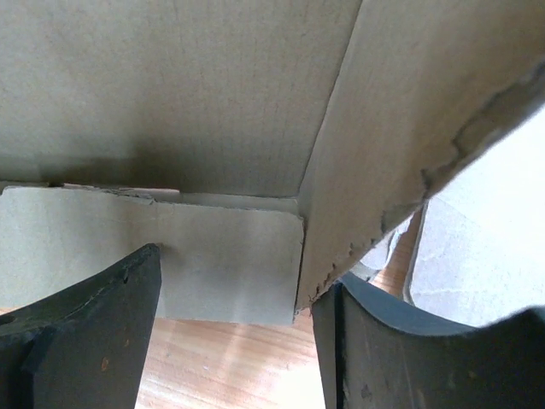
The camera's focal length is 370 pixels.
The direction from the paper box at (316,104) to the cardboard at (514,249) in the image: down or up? down
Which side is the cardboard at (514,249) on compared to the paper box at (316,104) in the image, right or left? right
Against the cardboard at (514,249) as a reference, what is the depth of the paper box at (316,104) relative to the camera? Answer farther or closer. closer
